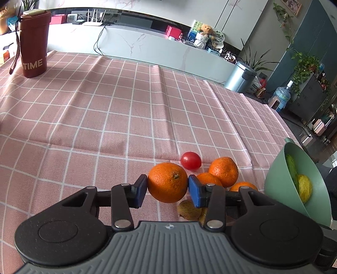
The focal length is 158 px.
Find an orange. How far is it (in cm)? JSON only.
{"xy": [168, 182], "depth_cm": 13.4}
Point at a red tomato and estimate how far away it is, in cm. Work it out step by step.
Location: (190, 161)
Endpoints: (183, 153), (198, 168)
Size in the image = √((198 − 183)² + (168 − 153)²) = 21 px
Real size ≈ 3.1 cm
Distance from the camera = focal length × real size ÷ size in the image = 158 × 3.1 ÷ 21 = 23.3 cm
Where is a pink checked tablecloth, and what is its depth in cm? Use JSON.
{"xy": [105, 105], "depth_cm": 25.5}
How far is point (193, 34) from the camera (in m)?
1.457
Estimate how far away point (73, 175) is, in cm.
15.8
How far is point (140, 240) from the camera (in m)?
0.050
